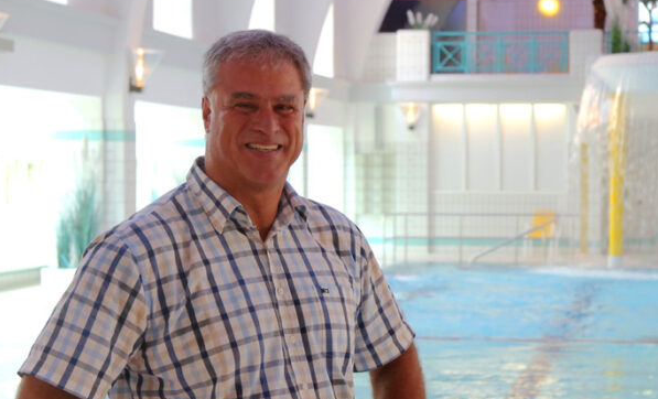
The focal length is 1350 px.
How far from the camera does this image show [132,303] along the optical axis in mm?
1965

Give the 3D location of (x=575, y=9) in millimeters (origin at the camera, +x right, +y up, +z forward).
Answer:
(4688, 3614, 25545)

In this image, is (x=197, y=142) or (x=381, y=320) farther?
(x=197, y=142)

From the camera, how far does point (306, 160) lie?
22.2 meters

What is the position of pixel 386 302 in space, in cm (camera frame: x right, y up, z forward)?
(10, -18, 235)

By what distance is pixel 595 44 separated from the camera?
22989 millimetres

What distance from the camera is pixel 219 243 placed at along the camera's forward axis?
6.76 feet

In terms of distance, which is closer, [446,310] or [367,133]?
[446,310]

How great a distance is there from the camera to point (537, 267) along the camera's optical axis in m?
19.0

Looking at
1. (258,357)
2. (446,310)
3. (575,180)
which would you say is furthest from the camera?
(575,180)

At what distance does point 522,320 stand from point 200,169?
10.8m

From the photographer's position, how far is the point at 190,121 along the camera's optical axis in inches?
732

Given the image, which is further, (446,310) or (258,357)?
(446,310)

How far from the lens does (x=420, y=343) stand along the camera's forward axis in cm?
1110

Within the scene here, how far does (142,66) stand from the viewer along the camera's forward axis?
14.5 m

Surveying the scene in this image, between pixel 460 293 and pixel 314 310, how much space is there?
13.4 meters

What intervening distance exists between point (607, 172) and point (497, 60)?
5573mm

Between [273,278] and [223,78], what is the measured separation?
0.32 meters

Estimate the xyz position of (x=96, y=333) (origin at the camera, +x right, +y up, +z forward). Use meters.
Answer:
(-0.33, -0.19, 1.94)

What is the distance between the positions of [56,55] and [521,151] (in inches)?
493

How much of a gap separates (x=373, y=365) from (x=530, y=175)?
71.6 ft

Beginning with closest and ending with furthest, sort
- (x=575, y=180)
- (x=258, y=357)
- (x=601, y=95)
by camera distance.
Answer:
(x=258, y=357), (x=601, y=95), (x=575, y=180)

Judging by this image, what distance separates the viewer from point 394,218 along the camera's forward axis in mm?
23677
